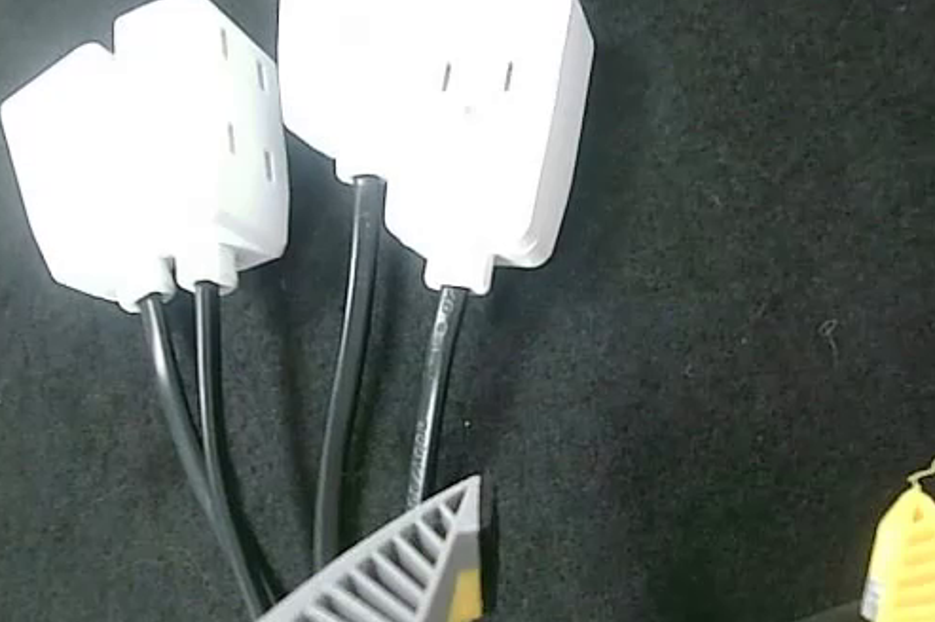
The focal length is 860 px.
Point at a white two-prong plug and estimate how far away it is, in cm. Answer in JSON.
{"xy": [148, 152], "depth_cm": 17.1}
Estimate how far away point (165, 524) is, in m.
0.182
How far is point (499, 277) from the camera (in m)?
0.168
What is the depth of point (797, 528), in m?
0.141
